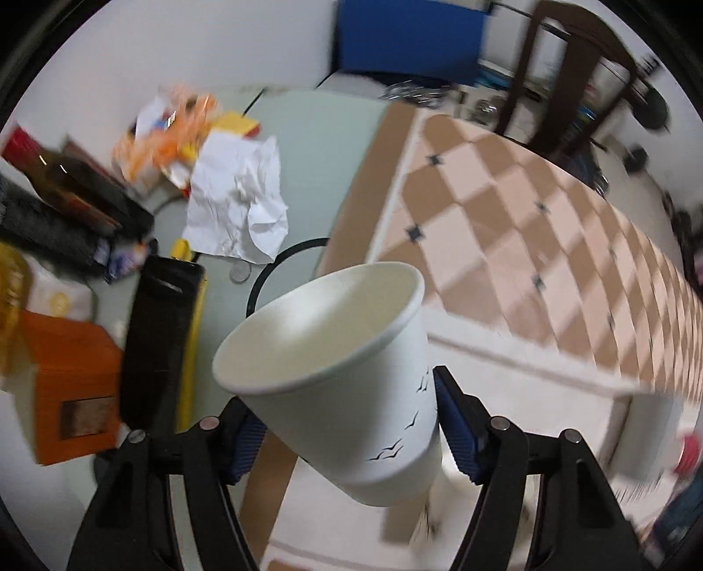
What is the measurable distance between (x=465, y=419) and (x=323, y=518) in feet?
0.704

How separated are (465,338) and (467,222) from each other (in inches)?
4.42

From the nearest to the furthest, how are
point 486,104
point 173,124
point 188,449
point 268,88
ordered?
point 188,449, point 173,124, point 268,88, point 486,104

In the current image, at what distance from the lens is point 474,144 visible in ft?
0.851

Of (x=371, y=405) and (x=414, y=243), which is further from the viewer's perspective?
(x=414, y=243)

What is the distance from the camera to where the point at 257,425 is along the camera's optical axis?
0.297 feet

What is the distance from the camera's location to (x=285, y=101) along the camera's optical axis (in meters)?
0.283

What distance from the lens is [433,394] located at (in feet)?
0.299

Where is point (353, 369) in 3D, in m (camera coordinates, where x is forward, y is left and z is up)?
(0.063, 0.000, -0.017)

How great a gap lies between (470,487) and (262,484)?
7.15 inches

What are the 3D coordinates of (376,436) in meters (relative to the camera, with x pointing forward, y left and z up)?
(0.075, -0.007, -0.043)

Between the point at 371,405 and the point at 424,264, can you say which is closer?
the point at 371,405

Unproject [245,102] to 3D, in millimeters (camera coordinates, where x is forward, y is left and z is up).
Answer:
(283, 152, 273)

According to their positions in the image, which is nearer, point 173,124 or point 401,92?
point 173,124

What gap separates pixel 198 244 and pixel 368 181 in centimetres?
18.3

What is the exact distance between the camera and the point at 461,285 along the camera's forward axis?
0.231 metres

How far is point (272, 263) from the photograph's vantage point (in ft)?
0.787

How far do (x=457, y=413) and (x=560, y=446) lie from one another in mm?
42

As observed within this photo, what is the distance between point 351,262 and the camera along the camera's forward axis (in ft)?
0.772

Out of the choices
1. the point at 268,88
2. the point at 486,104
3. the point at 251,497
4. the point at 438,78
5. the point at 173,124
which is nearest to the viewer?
the point at 251,497

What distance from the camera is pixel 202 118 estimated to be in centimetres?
23.9

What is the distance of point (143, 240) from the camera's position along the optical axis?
0.234 m

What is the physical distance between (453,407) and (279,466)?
0.187 meters
